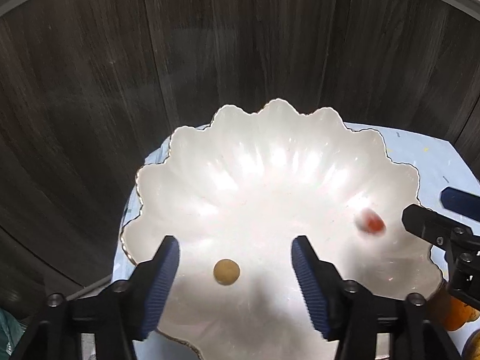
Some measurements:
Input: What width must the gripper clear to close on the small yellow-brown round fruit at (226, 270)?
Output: about 24 millimeters
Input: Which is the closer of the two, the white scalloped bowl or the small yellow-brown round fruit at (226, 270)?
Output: the small yellow-brown round fruit
